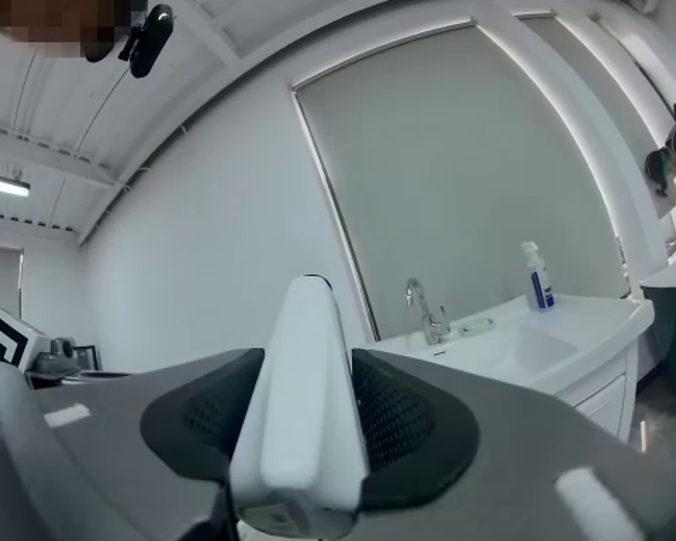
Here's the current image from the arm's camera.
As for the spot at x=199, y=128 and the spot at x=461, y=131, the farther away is the spot at x=199, y=128.
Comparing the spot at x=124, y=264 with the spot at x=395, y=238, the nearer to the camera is the spot at x=395, y=238.
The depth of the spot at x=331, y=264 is 956 mm.
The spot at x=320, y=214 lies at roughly 978 mm from the camera.
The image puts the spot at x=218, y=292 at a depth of 1145 mm.
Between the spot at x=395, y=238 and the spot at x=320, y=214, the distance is 385 mm.
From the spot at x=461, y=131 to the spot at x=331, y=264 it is 984 mm.
